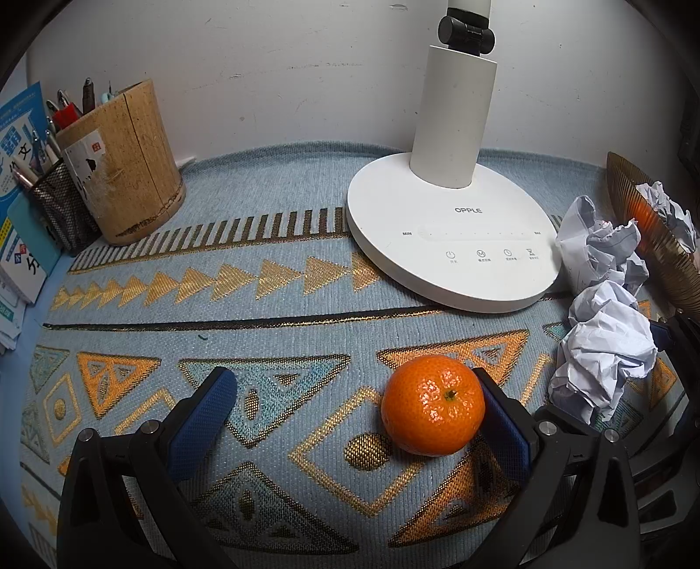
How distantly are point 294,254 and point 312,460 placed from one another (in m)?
0.16

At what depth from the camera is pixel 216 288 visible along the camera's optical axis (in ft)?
0.69

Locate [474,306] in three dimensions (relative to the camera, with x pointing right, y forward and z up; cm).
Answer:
(9.3, 18.1, -1.0)

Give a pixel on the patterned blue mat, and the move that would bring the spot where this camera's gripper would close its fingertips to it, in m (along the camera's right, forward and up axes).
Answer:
[280, 307], offset (-0.050, 0.067, 0.025)

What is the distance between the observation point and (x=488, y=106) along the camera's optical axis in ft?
0.62

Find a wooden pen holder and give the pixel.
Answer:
(127, 162)

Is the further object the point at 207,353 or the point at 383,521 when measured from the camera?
the point at 207,353

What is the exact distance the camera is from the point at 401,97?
272 mm

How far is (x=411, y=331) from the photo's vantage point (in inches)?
7.28

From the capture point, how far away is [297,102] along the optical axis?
0.27 metres

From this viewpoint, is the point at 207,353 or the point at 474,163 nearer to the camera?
the point at 207,353

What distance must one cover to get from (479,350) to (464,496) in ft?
0.34

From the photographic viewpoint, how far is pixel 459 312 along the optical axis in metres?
0.19

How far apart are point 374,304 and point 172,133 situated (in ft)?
1.19

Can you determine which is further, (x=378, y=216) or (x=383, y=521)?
(x=378, y=216)

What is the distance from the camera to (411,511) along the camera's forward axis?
0.12 metres

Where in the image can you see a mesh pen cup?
[61,210]

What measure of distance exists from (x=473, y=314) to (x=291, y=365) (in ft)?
0.46

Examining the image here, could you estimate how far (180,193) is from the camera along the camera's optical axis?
0.28 m

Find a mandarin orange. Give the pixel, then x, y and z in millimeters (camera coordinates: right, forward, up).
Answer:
(433,405), at (38, 106, -49)

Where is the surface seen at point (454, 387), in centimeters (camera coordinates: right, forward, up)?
(4.9, 11.0, -4.2)
